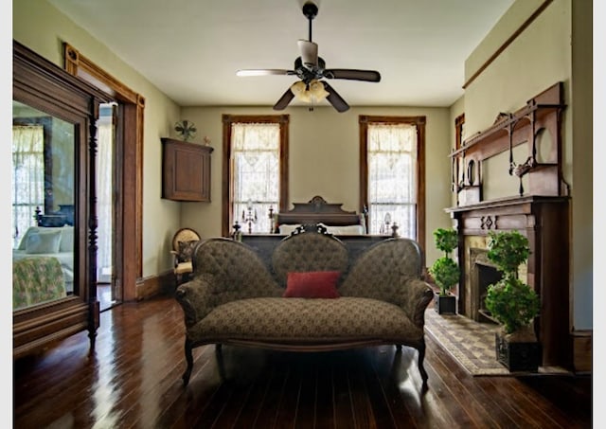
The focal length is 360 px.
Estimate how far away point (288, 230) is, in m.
5.877
